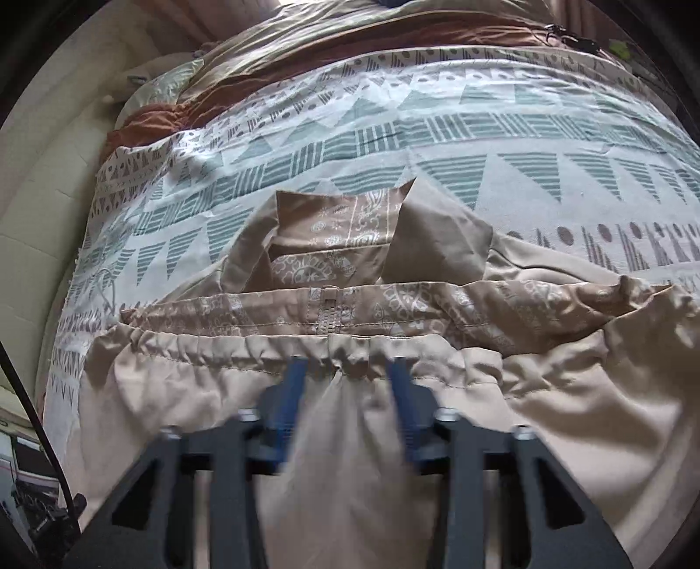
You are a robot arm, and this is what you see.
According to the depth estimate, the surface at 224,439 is 2.6 inches from the camera.
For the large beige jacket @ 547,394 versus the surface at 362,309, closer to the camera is the large beige jacket @ 547,394.
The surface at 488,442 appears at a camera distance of 2.5 inches.
